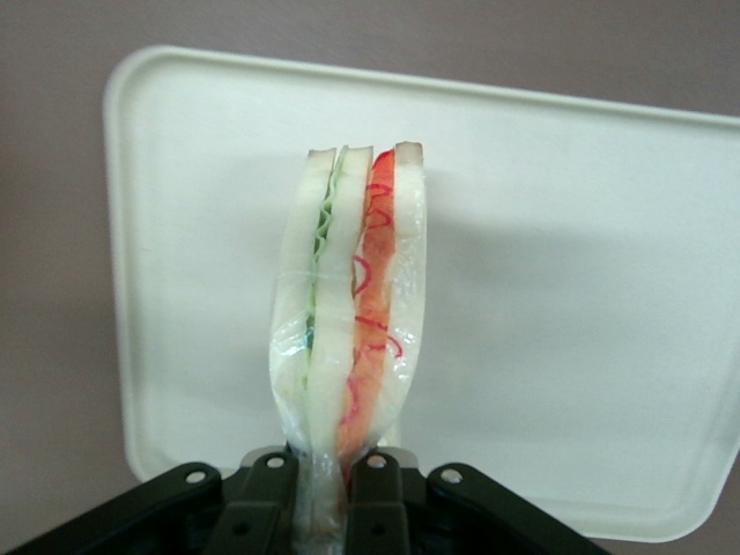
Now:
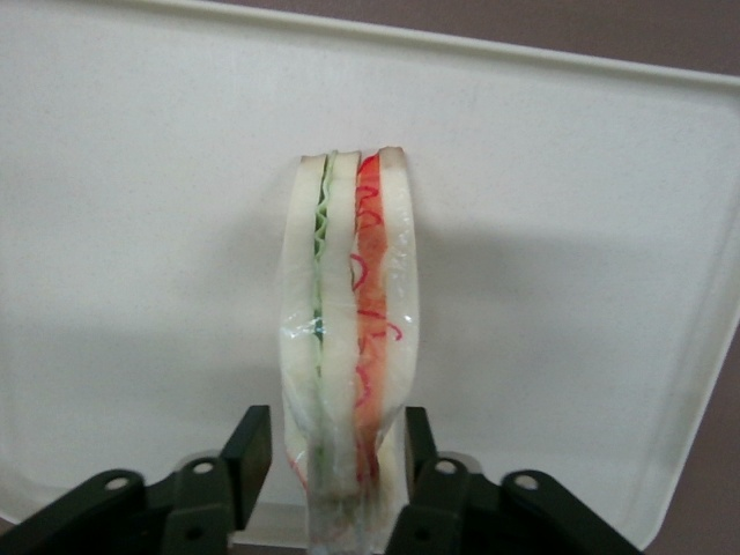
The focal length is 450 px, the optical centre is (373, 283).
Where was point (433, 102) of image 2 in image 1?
[529, 145]
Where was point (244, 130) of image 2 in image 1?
hidden
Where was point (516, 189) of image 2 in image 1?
[595, 216]
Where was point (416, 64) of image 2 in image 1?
[517, 114]
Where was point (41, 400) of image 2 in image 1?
[184, 391]
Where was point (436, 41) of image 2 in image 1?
[535, 95]
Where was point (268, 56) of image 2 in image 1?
[394, 108]
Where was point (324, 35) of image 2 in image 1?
[441, 91]
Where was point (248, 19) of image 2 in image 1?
[379, 78]
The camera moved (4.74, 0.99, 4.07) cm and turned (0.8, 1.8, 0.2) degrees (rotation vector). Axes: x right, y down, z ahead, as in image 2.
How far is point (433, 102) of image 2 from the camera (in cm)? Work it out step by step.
Same point in image 1: (529, 145)
Lens distortion: small
Corrected for the turn = (529, 145) rotated by (-0.8, -1.8, -0.2) degrees = (512, 153)
Disparity in x = 512 - 433 = 79 px
Pixels from centre = 512 - 373 = 139 px
Depth = (focal length * move right - pixels from centre * move ahead) / disparity = (450 * 4.74 - 139 * 4.07) / 79 = (2133 - 565.73) / 79 = 1567.27 / 79 = 19.8 cm
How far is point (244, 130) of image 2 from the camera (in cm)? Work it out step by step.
Same point in image 1: hidden, so can't triangulate
Depth: about 19.7 cm
